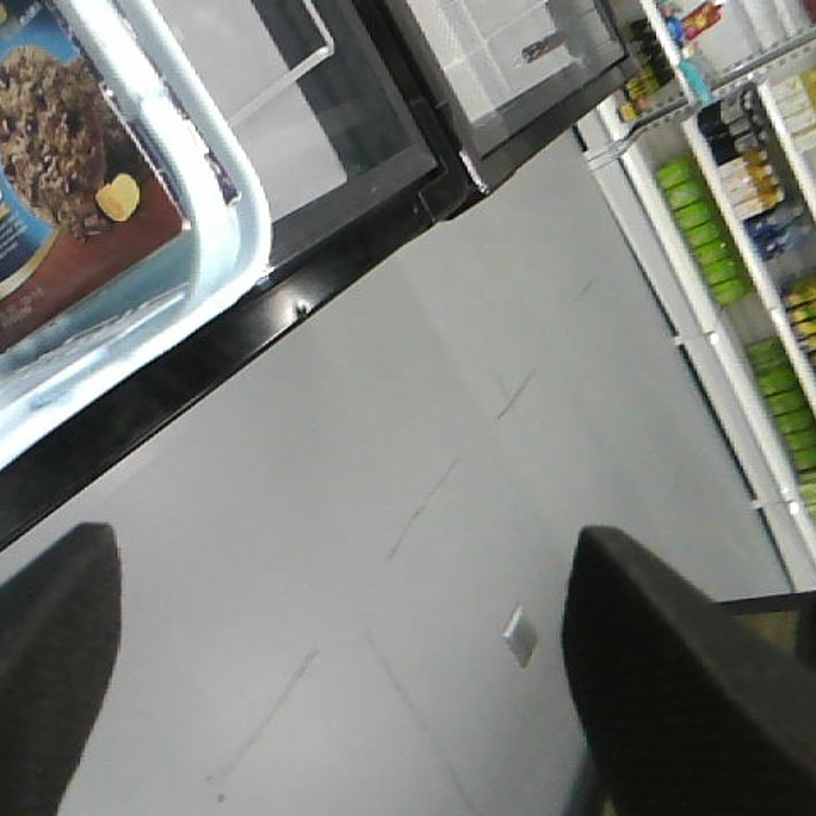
The lateral move that lines the hand up with the cookies seen at (19, 169) is 0.141 metres to the left.
In the gripper's frame, the cookies seen at (19, 169) sits relative to its pointing line, up or down, at 0.018 metres up.
For the fingertips to be even with the cookies seen at (19, 169), the arm must advance 0.274 metres.
